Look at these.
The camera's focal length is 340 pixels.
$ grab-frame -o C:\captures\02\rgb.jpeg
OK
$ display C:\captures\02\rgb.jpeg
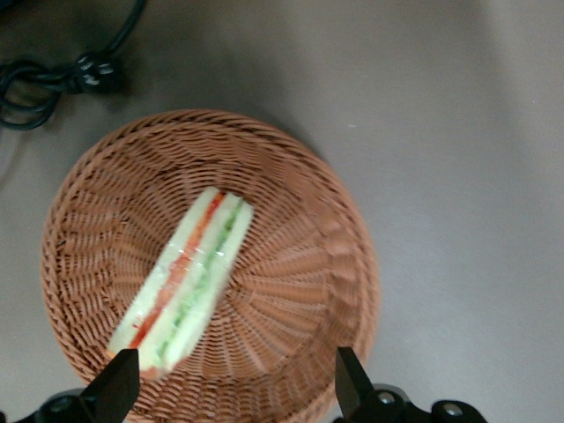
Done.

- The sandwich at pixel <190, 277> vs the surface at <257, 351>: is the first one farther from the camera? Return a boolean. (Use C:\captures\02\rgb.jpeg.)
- false
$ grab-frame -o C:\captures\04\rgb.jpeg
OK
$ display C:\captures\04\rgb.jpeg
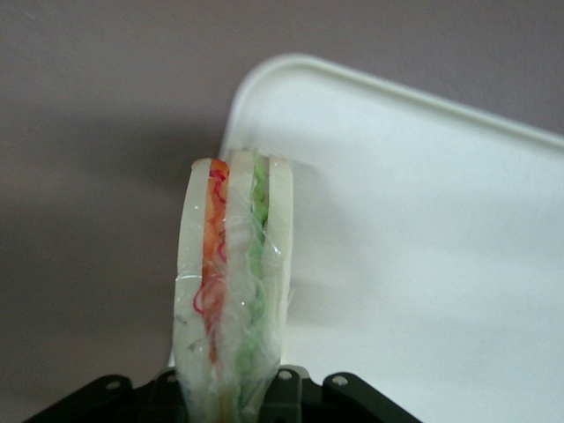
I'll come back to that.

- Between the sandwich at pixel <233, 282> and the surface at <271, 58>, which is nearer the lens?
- The nearer one is the sandwich at pixel <233, 282>.
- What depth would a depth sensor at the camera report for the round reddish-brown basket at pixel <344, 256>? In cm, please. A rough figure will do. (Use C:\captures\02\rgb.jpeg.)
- The camera is 29 centimeters from the round reddish-brown basket at pixel <344, 256>.
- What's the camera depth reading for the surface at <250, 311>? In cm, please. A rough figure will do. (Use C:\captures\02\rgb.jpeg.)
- Around 33 centimeters.
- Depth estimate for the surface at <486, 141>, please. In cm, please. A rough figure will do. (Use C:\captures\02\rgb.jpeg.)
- Roughly 29 centimeters.
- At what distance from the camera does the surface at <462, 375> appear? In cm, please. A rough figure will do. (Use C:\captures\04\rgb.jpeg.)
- 22 centimeters, roughly.
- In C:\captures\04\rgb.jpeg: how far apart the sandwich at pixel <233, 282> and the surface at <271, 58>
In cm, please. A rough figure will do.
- They're about 13 centimeters apart.
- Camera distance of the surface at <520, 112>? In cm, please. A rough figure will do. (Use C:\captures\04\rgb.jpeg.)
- I'd say 19 centimeters.
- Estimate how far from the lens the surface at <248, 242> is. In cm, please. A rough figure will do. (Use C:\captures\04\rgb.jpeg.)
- 13 centimeters, roughly.
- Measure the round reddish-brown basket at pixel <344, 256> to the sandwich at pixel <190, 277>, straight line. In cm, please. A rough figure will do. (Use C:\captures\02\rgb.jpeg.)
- It comes to 13 centimeters.
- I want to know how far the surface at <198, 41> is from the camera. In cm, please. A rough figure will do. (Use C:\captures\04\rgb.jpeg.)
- 19 centimeters from the camera.
